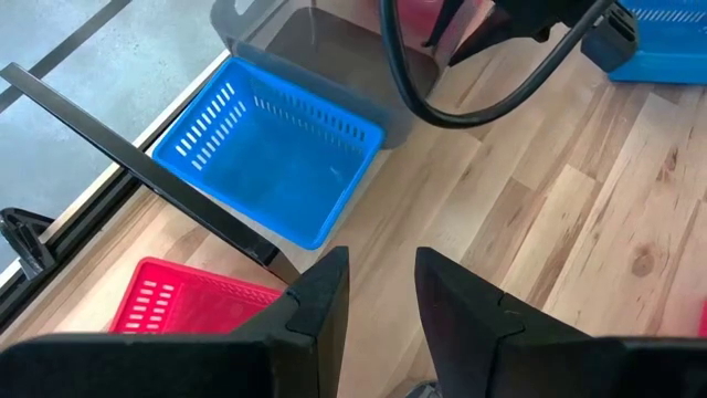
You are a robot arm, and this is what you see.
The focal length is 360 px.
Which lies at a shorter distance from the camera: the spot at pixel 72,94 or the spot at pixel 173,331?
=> The spot at pixel 173,331
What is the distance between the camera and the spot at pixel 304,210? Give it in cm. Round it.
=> 35 cm
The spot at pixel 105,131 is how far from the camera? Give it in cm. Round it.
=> 20 cm
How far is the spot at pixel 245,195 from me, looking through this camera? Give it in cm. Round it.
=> 34 cm
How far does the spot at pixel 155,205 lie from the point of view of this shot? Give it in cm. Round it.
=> 37 cm
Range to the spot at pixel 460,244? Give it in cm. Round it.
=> 36 cm
